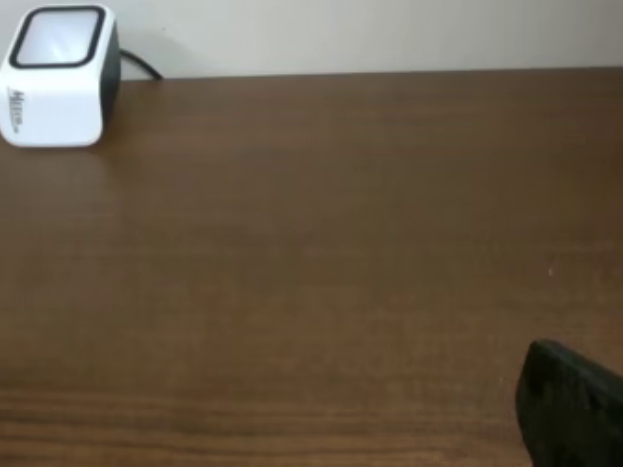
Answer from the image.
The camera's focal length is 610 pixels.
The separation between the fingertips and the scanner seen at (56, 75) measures 43.1 centimeters.
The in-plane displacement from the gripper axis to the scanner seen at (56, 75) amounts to 14.2 centimeters left and 8.0 centimeters down.
